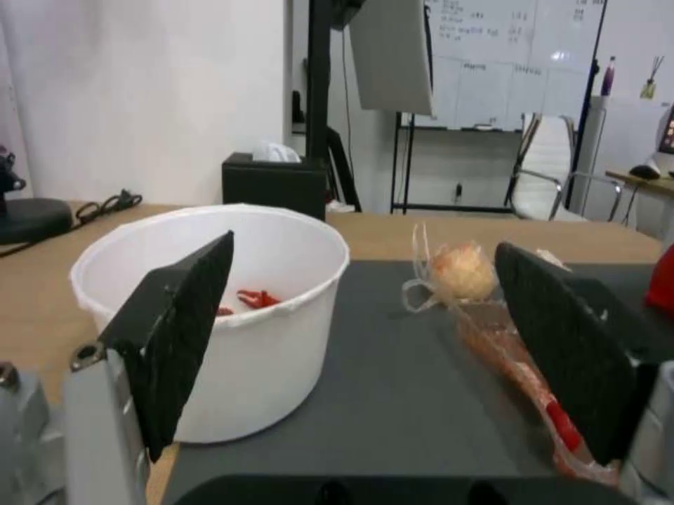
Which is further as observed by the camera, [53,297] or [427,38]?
[427,38]

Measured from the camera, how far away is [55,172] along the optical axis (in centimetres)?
73.1

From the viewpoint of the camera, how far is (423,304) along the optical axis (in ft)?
1.507

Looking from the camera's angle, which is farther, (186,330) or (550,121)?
(550,121)

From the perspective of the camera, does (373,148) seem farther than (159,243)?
Yes

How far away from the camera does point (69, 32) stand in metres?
0.671

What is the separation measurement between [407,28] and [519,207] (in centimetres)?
128.0

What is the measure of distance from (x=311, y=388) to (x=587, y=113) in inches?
146.08

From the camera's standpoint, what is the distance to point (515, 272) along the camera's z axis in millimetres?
109

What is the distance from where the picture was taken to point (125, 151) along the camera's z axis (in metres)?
0.733

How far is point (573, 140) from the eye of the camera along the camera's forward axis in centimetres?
256.9

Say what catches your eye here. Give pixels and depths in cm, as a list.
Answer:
- bowl (260, 372): 24.2 cm

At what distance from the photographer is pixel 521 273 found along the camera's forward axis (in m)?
0.106

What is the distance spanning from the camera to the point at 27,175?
0.710 m

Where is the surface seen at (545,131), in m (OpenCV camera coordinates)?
(1.519, -0.666, 2.472)

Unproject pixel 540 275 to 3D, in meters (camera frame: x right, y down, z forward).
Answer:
(0.058, 0.005, 0.097)

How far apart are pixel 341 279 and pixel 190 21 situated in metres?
0.519

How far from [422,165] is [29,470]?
326.4 cm
